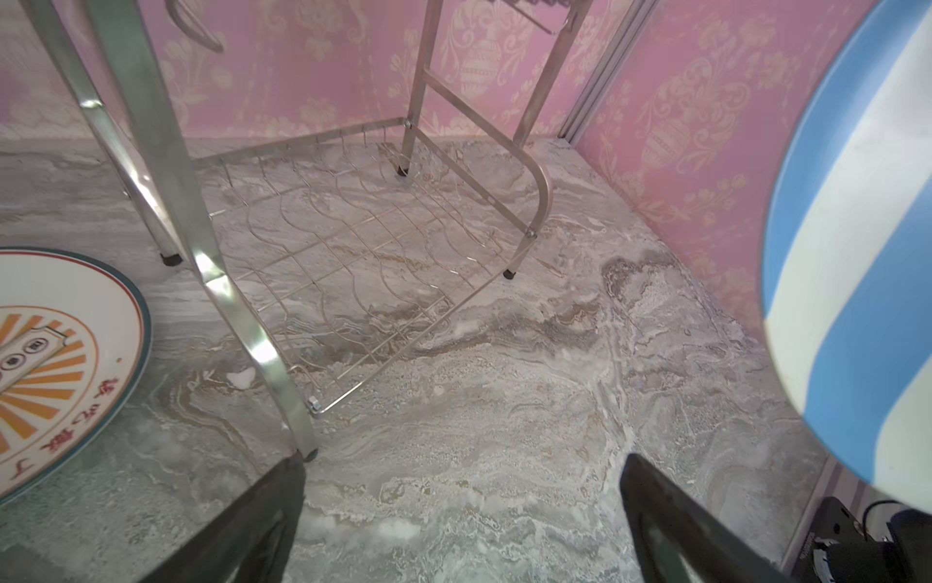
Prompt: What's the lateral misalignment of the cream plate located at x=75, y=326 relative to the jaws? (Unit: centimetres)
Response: 31.2cm to the left

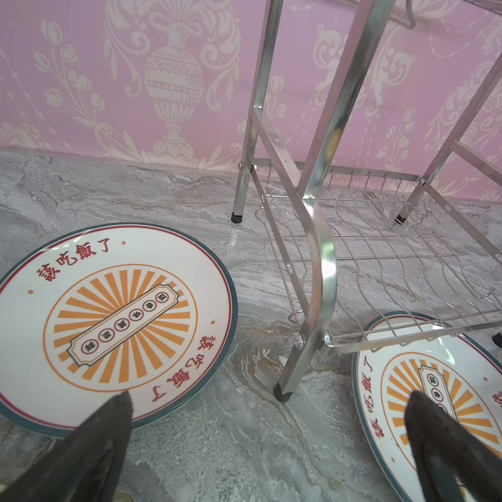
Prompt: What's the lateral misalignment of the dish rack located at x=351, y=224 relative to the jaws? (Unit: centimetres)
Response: 14.0cm to the right

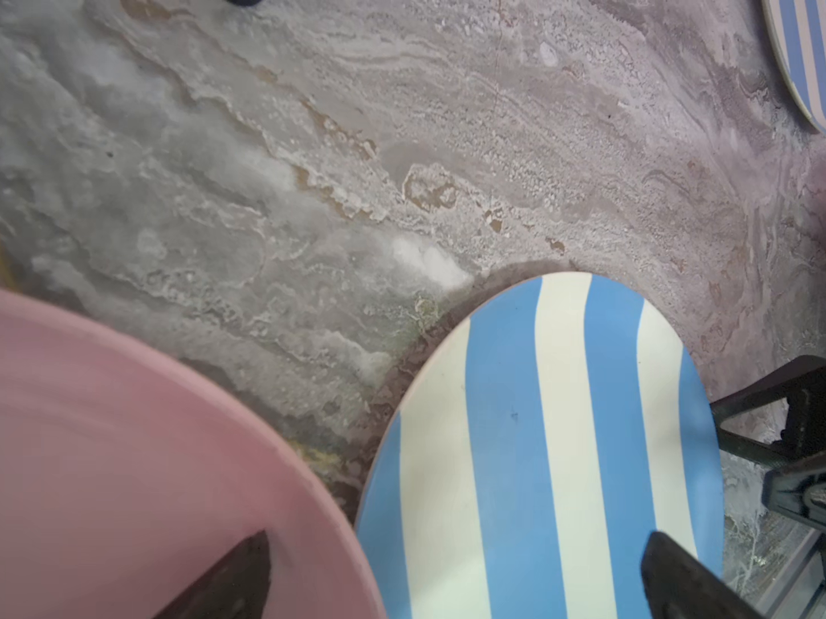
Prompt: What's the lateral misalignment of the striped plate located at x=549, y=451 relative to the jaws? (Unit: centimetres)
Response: 3.7cm to the right

